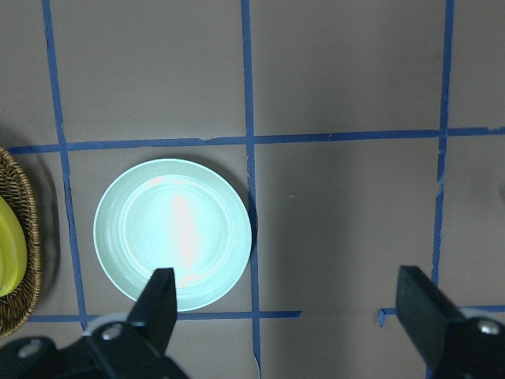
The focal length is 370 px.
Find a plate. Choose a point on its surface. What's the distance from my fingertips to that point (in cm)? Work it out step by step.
Where the fingertips would meet: at (285, 277), depth ~ 15.9 cm
Plate: at (169, 213), depth ~ 47.1 cm
Ahead = object depth - fingertip depth = 47.1 - 15.9 = 31.2 cm
Right of the fingertips ~ -12.6 cm
Down from the fingertips ~ -0.6 cm
Distance = sqrt(ahead**2 + right**2 + down**2) = sqrt(31.2**2 + (-12.6)**2 + (-0.6)**2) = 33.7 cm
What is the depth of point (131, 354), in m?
0.09
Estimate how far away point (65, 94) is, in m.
0.45
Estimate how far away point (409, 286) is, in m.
0.13
